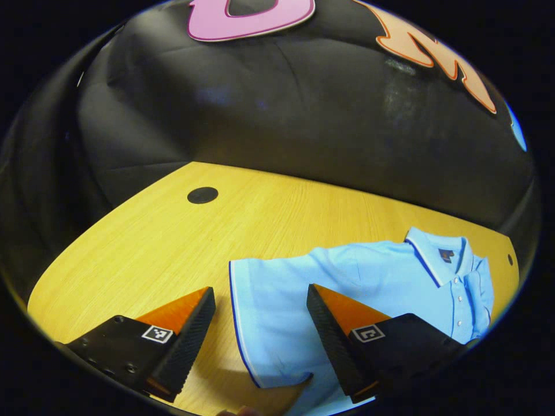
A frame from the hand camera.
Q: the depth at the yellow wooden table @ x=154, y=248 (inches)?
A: 6.8 inches
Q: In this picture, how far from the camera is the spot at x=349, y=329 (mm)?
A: 76 millimeters
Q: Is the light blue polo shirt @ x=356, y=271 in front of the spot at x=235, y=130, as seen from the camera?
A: yes
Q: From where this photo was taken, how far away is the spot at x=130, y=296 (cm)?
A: 11.7 centimeters
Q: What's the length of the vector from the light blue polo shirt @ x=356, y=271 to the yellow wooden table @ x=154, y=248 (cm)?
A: 22.7 centimeters
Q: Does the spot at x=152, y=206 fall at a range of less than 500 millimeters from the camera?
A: yes
